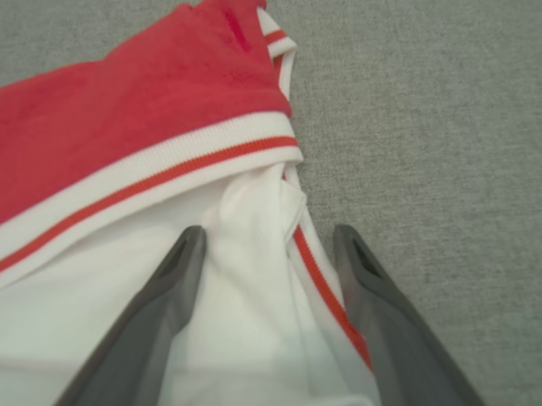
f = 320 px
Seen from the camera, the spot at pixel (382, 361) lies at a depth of 7.1 centimetres.
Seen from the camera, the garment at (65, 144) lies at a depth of 9.7 centimetres.
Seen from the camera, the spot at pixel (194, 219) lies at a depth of 9.9 centimetres.
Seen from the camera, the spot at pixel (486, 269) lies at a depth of 9.4 centimetres.
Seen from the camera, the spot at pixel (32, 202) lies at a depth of 9.2 centimetres.
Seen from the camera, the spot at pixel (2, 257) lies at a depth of 9.0 centimetres.
